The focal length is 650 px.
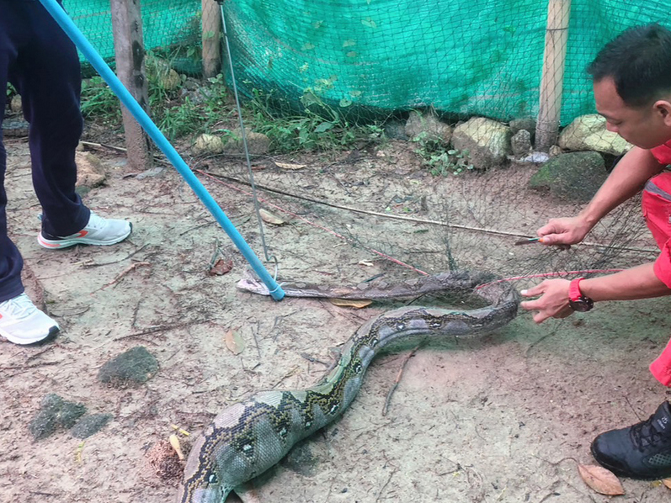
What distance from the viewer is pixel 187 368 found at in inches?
126

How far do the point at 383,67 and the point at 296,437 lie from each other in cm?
353

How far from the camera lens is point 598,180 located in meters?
4.62

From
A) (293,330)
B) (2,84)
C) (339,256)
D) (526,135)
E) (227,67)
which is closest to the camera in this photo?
(2,84)

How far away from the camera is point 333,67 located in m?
5.55

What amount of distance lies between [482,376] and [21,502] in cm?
207

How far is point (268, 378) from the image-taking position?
317 centimetres

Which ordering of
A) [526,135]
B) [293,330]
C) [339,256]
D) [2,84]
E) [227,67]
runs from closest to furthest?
[2,84] < [293,330] < [339,256] < [526,135] < [227,67]

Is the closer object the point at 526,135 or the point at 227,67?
the point at 526,135

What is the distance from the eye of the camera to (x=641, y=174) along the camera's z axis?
3.16m

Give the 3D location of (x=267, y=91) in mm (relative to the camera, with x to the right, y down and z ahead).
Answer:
(-622, -1462, 5873)

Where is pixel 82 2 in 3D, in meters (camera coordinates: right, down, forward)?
(-2.32, -2.27, 5.85)

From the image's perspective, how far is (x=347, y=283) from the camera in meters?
3.89

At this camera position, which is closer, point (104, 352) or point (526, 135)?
point (104, 352)

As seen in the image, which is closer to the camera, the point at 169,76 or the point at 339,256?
the point at 339,256

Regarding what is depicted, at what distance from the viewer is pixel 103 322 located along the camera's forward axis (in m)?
3.51

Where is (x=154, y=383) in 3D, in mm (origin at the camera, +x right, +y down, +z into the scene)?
(-858, 626, 3114)

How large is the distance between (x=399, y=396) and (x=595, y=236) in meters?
1.76

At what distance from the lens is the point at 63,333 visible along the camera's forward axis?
3417mm

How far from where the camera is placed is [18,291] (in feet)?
11.0

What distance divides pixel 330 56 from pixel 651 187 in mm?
3230

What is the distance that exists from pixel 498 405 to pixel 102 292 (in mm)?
2270

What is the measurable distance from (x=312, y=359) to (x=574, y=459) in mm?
1282
